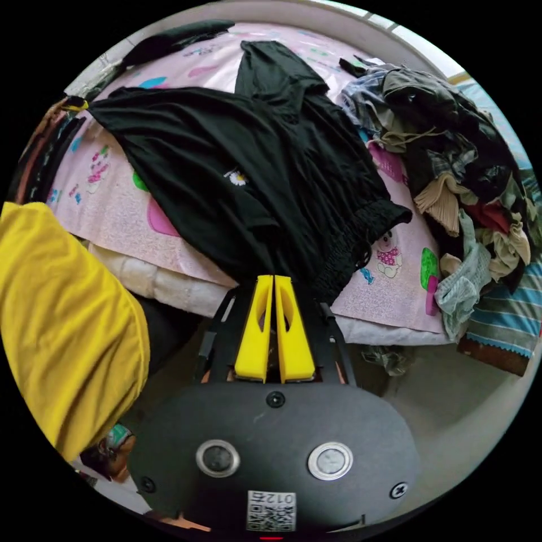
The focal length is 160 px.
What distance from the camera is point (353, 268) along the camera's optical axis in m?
0.21

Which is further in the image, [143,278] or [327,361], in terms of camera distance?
[143,278]

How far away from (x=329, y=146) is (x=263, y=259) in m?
0.23

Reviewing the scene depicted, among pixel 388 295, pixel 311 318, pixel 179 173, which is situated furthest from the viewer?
pixel 388 295

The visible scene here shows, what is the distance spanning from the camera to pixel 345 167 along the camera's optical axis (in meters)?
0.20

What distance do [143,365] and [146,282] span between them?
0.379 ft

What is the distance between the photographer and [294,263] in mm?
204

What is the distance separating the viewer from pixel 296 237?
0.639 ft

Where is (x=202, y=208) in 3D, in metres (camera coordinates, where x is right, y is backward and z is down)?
(-0.084, -0.177, -0.084)

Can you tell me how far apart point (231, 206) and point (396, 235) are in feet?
0.98

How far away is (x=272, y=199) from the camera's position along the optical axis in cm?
18.5

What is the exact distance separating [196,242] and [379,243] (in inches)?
11.25

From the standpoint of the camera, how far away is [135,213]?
16.7cm

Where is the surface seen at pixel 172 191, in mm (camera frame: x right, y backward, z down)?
(-131, -171, -112)

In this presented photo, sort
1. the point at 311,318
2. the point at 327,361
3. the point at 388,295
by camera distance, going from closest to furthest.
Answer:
1. the point at 327,361
2. the point at 311,318
3. the point at 388,295

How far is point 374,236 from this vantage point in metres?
0.20

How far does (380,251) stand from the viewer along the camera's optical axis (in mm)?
235

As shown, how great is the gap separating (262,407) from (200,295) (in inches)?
6.92

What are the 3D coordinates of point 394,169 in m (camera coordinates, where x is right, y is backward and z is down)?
(0.274, -0.237, -0.233)

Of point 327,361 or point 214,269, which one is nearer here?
point 327,361

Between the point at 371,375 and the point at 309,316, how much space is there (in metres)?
1.49

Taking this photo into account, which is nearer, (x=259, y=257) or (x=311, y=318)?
(x=311, y=318)

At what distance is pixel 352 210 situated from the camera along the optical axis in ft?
0.69
